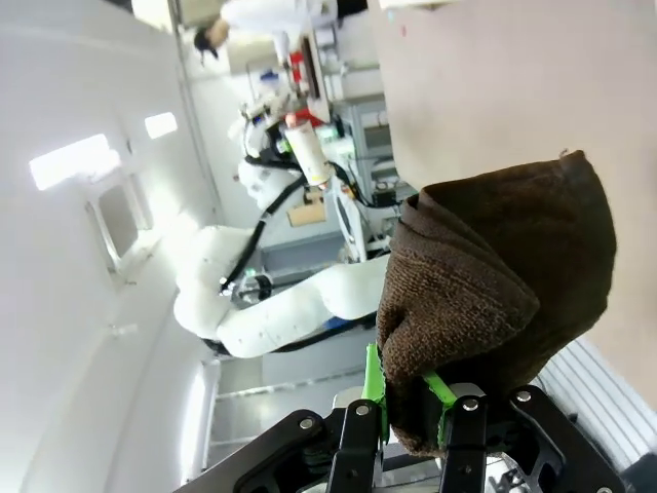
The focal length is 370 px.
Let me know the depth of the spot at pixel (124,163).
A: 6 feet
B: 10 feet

B: 10 feet

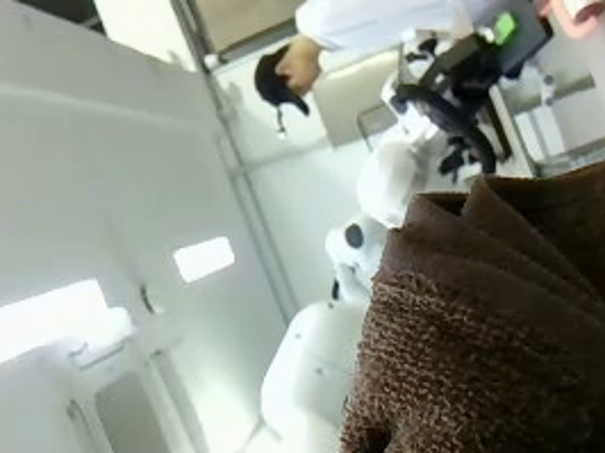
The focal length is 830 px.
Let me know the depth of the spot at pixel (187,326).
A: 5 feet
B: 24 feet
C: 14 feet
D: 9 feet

C: 14 feet

